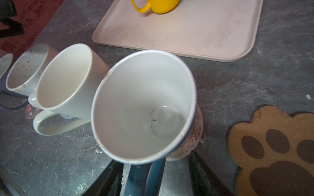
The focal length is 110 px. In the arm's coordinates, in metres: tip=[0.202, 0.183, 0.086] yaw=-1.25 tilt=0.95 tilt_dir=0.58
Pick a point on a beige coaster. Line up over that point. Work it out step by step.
Beige coaster: pixel (195, 141)
Spot straight below the gripper: (153, 157)
Offset right in the picture: about 0.036 m
Offset up in the picture: about 0.016 m
Picture right, in the arm's axes = (cos(yaw), sin(yaw)) = (cos(-1.25), sin(-1.25)) = (0.315, -0.949)
Picture up, in the arm's axes = (-sin(yaw), cos(yaw)) = (0.949, 0.315)
Move = offset right * picture right + offset up * picture up = 0.036 * (0.315, -0.949) + 0.016 * (0.949, 0.315) = (0.027, -0.029) m
Target = tip + move = (0.202, 0.183) + (0.027, -0.029) = (0.229, 0.154) m
Distance to move = sqrt(0.027^2 + (-0.029)^2) = 0.040 m
Lined up before moving (within 0.02 m)? 0.040 >= 0.02, so no
